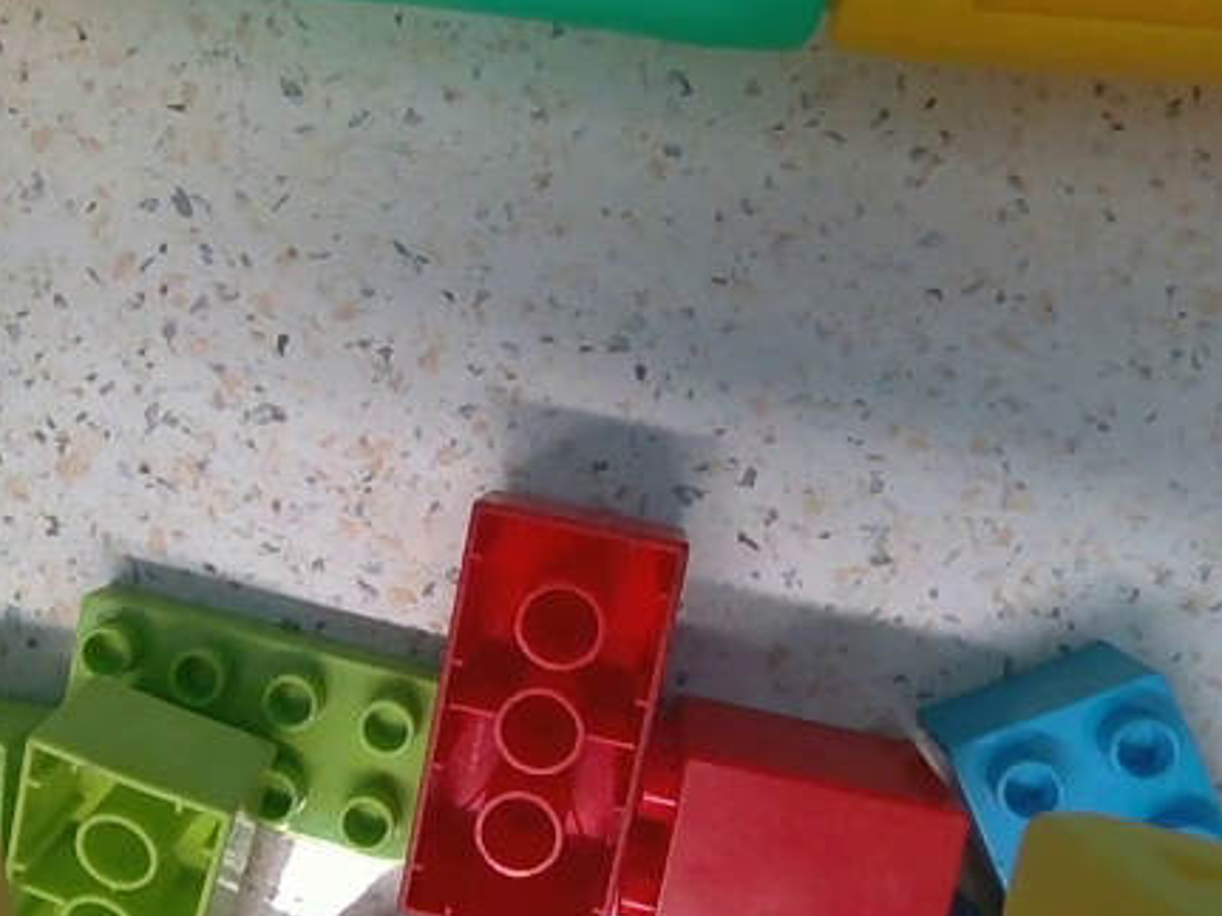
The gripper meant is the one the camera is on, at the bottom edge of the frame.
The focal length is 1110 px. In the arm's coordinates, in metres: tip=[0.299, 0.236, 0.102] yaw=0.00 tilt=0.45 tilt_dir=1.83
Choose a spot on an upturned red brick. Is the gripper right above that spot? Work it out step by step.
Upturned red brick: at (542, 724)
Where the gripper would land: (563, 682)
Offset right in the picture ≈ -0.004 m
Offset up in the picture ≈ -0.007 m
Picture right, in the arm's axes = (cos(yaw), sin(yaw)) = (cos(0.00), sin(0.00)) = (1.000, 0.000)
Picture up, in the arm's axes = (-sin(yaw), cos(yaw)) = (0.000, 1.000)
Move = offset right × picture right + offset up × picture up = -0.004 × (1.000, 0.000) + (-0.007) × (0.000, 1.000) = (-0.004, -0.007) m
Target = tip + move = (0.299, 0.236) + (-0.004, -0.007) = (0.295, 0.229) m
Distance to move = √((-0.004)² + (-0.007)²) = 0.008 m
Lined up (within 0.02 m)? 0.008 < 0.02, so yes
